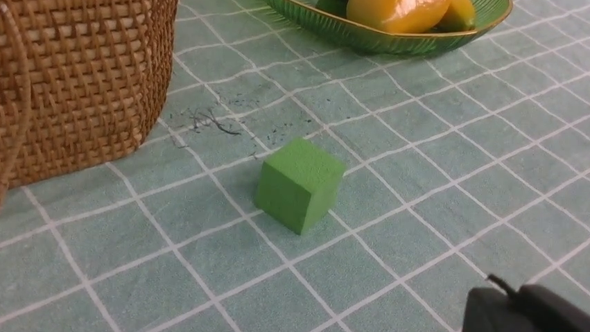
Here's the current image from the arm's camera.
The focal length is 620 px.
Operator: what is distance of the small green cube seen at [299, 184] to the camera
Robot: It's 336 millimetres away.
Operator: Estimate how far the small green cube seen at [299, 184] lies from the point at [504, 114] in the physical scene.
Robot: I get 235 millimetres.
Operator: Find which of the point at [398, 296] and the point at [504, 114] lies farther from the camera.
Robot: Farther: the point at [504, 114]
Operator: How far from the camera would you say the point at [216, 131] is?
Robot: About 405 millimetres.
